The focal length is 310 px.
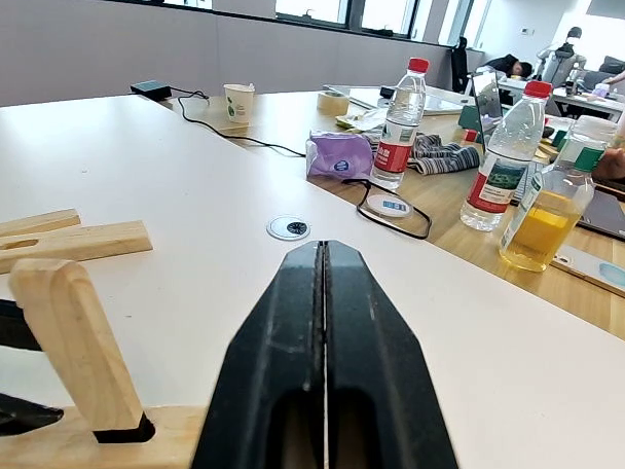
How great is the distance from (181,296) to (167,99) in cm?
80.8

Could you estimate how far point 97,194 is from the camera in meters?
0.44

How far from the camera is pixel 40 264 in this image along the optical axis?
0.12 metres

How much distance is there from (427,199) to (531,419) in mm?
413

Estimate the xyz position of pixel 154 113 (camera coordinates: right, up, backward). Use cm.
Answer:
(-38.2, 29.3, -77.2)

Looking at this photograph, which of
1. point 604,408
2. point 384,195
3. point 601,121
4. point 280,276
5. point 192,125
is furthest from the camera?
point 192,125

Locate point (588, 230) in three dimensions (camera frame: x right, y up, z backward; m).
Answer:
(0.503, 0.006, -0.555)

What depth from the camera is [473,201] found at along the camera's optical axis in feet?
1.63

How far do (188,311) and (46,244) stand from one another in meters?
0.18

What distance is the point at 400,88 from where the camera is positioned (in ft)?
1.71

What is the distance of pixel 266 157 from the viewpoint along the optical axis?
0.67m

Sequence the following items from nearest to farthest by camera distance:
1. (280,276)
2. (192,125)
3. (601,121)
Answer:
(280,276), (601,121), (192,125)

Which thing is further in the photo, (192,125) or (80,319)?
(192,125)

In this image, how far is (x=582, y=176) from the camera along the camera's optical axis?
36.5cm

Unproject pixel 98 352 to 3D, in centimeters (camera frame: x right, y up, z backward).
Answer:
(-9.3, -5.1, -13.8)

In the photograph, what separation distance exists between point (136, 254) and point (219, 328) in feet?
0.48

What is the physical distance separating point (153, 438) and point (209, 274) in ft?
0.58

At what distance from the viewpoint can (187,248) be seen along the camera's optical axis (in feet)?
1.22

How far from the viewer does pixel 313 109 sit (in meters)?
1.08

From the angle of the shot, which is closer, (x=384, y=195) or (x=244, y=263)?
(x=244, y=263)

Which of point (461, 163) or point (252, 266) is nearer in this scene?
point (252, 266)

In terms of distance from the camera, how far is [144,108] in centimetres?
79.5

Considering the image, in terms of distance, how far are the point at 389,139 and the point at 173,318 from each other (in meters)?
0.45
